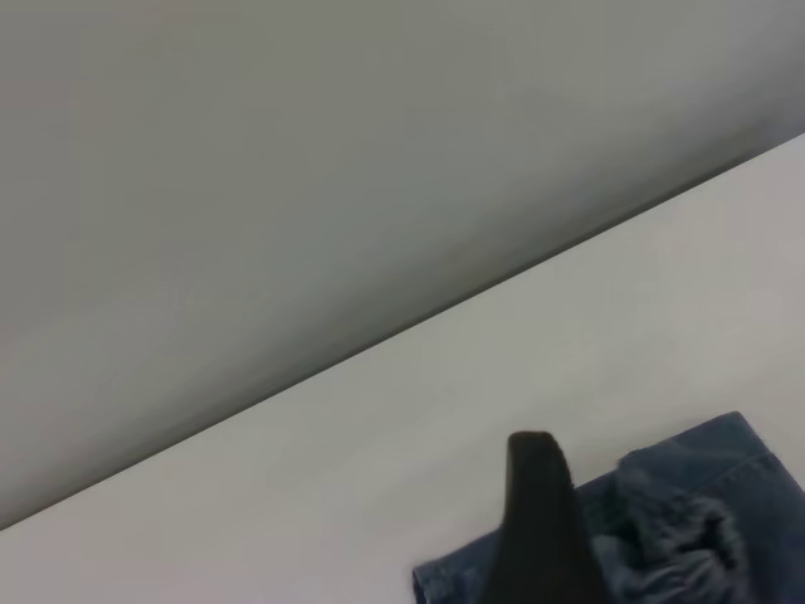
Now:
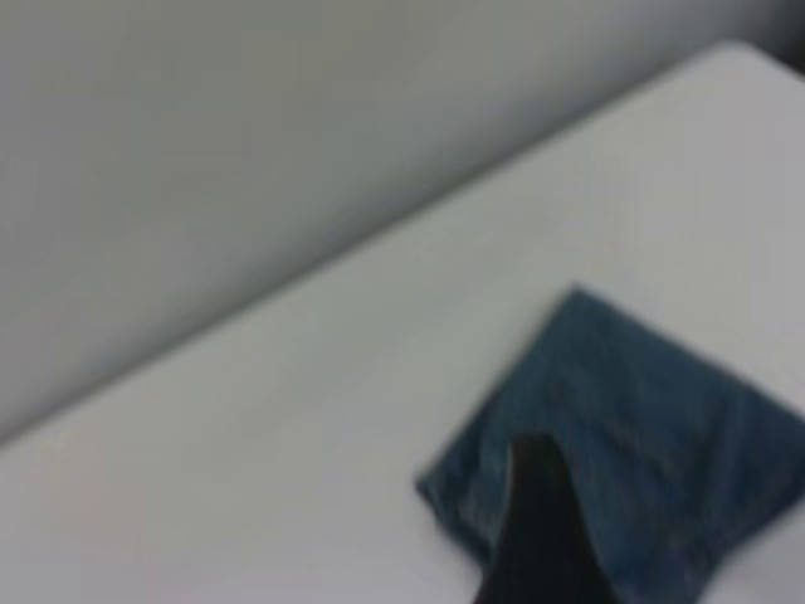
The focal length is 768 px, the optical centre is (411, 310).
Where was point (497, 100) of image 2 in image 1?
[574, 152]
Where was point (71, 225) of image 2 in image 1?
out of view
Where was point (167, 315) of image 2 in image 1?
[107, 405]
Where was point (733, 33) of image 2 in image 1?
out of view
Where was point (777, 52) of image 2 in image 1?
out of view
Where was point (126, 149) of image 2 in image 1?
[40, 194]
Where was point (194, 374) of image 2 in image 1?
[134, 489]
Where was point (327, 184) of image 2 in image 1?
[339, 249]
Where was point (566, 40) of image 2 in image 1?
[673, 83]
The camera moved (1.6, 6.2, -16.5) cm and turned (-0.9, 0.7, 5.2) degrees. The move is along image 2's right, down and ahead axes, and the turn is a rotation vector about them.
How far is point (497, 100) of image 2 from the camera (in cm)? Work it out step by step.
Match in image 1: (574, 152)
Lens distortion: small
Corrected for the turn = (574, 152) rotated by (0.9, -0.7, -5.2) degrees = (549, 126)
Parallax in x = 549 − 497 = 52 px
Pixels from centre = 549 − 411 = 138 px
Depth = (focal length × move right − pixels from centre × move ahead) / parallax = (768 × 1.6 − 138 × (-16.5)) / 52 = (1228.8 − (-2277)) / 52 = 3505.8 / 52 = 67.4 cm
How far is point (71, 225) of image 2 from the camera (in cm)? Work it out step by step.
Match in image 1: out of view, so can't triangulate
Estimated depth ≈ 50.8 cm
